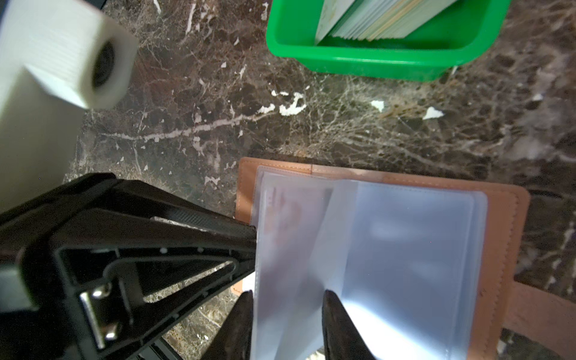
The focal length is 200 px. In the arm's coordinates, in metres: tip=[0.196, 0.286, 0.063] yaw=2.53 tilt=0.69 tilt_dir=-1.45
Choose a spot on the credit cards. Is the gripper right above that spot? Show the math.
Credit cards: pixel (374, 21)
Spot straight below the gripper: (319, 267)
Offset right in the image ~ 0.039 m
Offset up in the image ~ 0.130 m
Image right, in the arm's axes = (cos(yaw), sin(yaw)) = (cos(2.53), sin(2.53)) = (-0.819, 0.574)
Image up, in the arm's axes = (-sin(yaw), cos(yaw)) = (-0.574, -0.819)
Move = offset right * image right + offset up * image up = 0.039 * (-0.819, 0.574) + 0.130 * (-0.574, -0.819) = (-0.107, -0.084) m
Goal = tip + move = (0.196, 0.286) + (-0.107, -0.084) = (0.089, 0.202) m
Distance to move = sqrt((-0.107)**2 + (-0.084)**2) = 0.136 m
Lined up (within 0.02 m)? 0.136 >= 0.02, so no
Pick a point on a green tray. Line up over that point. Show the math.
Green tray: pixel (374, 62)
Spot straight below the gripper: (319, 267)
Offset right in the image ~ 0.040 m
Offset up in the image ~ 0.100 m
Image right, in the arm's axes = (cos(yaw), sin(yaw)) = (cos(2.53), sin(2.53)) = (-0.819, 0.574)
Image up, in the arm's axes = (-sin(yaw), cos(yaw)) = (-0.574, -0.819)
Move = offset right * image right + offset up * image up = 0.040 * (-0.819, 0.574) + 0.100 * (-0.574, -0.819) = (-0.090, -0.059) m
Goal = tip + move = (0.196, 0.286) + (-0.090, -0.059) = (0.106, 0.227) m
Distance to move = sqrt((-0.090)**2 + (-0.059)**2) = 0.108 m
Already lined up (within 0.02 m)? 0.108 >= 0.02, so no
